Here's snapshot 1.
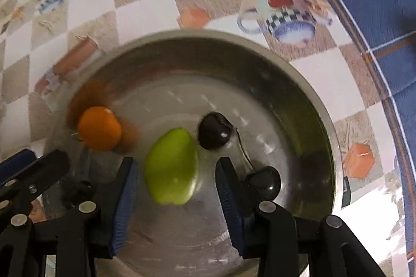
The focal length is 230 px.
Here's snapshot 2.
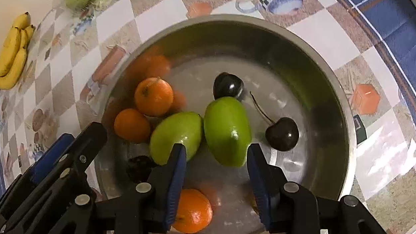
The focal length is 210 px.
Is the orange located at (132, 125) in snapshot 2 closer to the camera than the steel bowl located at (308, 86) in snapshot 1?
Nope

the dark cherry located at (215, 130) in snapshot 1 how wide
28 millimetres

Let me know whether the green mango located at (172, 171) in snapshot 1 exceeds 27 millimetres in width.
Yep

